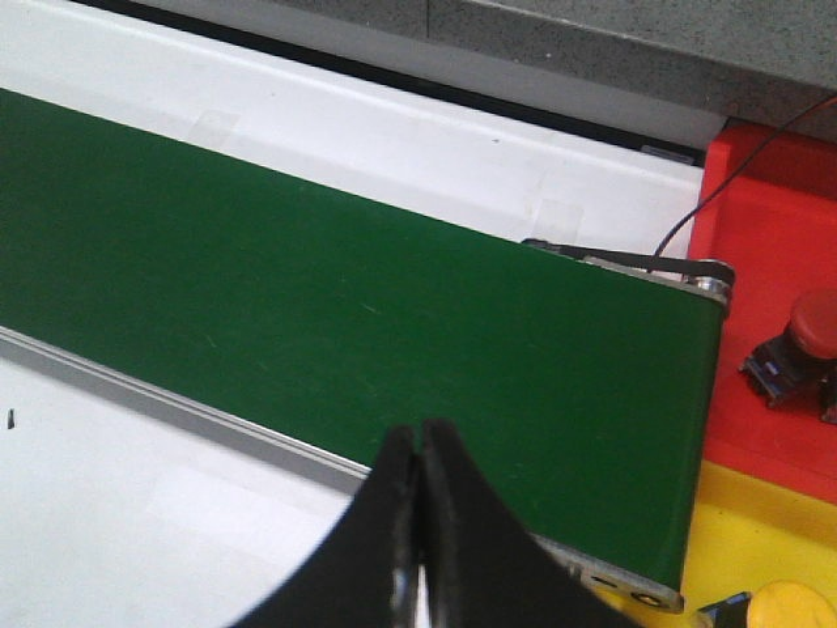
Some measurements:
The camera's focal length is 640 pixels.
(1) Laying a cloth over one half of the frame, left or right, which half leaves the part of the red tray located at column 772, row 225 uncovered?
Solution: left
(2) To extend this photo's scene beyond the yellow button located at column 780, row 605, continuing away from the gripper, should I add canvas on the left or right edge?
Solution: right
